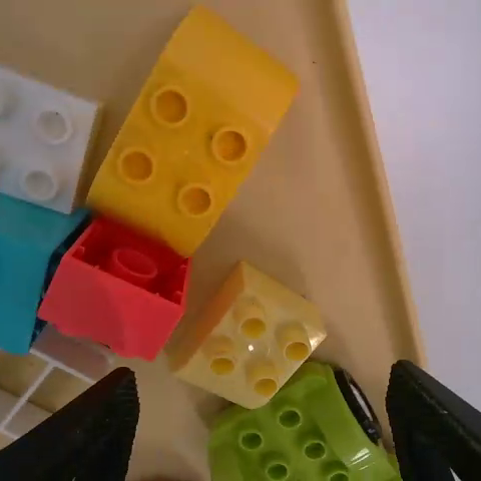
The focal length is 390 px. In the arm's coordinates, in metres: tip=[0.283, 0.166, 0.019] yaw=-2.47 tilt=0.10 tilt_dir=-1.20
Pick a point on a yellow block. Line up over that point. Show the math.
Yellow block: at (215, 97)
Spot straight below the gripper: (260, 325)
Offset right in the image: about -0.010 m
Offset up in the image: about 0.066 m
Image right, in the arm's axes = (cos(yaw), sin(yaw)) = (cos(-2.47), sin(-2.47)) = (-0.783, -0.622)
Image up, in the arm's axes = (-sin(yaw), cos(yaw)) = (0.622, -0.783)
Move = offset right * image right + offset up * image up = -0.010 * (-0.783, -0.622) + 0.066 * (0.622, -0.783) = (0.049, -0.045) m
Goal = tip + move = (0.283, 0.166) + (0.049, -0.045) = (0.332, 0.121) m
Distance to move = sqrt(0.049^2 + (-0.045)^2) = 0.067 m
Already lined up (within 0.02 m)? 0.067 >= 0.02, so no
